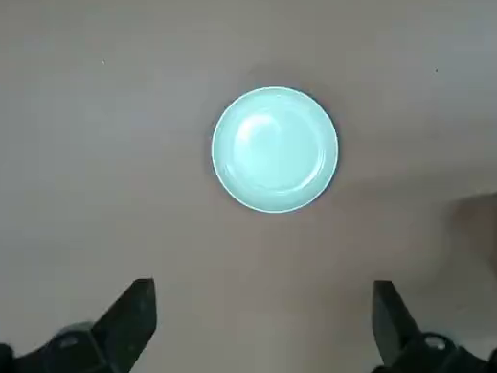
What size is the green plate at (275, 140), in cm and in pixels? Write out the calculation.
Actual size ≈ 19.9 cm
Edge pixels: (274, 87), (274, 212)
Apparent size = 212 - 87 = 125 px
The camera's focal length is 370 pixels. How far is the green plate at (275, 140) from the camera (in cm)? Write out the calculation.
Distance from the camera = focal length * actual size / apparent size = 370 * 19.9 / 125 = 58.9 cm
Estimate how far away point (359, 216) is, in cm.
62.4
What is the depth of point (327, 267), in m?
0.635
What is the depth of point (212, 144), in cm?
59.4
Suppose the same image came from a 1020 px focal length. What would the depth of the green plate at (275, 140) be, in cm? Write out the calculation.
Distance from the camera = focal length * actual size / apparent size = 1020 * 19.9 / 125 = 162.4 cm
